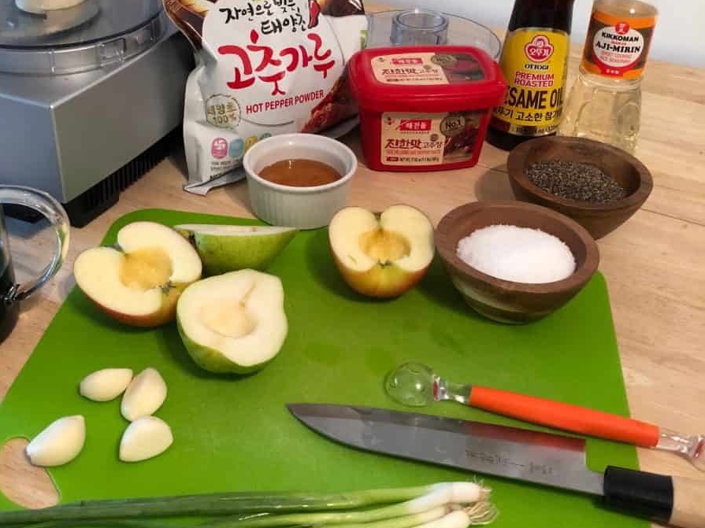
What distance is the orange handle tool from the camera at?
[1] 111.1 cm
[2] 73.4 cm
[2]

Where along the depth axis is the red tub of gochujang, counting from the camera?
[1] 22.9 cm
[2] 45.9 cm
[3] 183.1 cm
[4] 91.6 cm
[4]

Give me the direct distance from the wooden bowl with salt at <502, 289> to the orange handle tool at <565, 415>.
[1] 8.7 cm
[2] 18.6 cm
[3] 39.7 cm
[1]

Give me the depth of point <53, 324>.
[1] 47.7 cm
[2] 28.5 cm
[3] 79.9 cm
[4] 17.0 cm
[3]

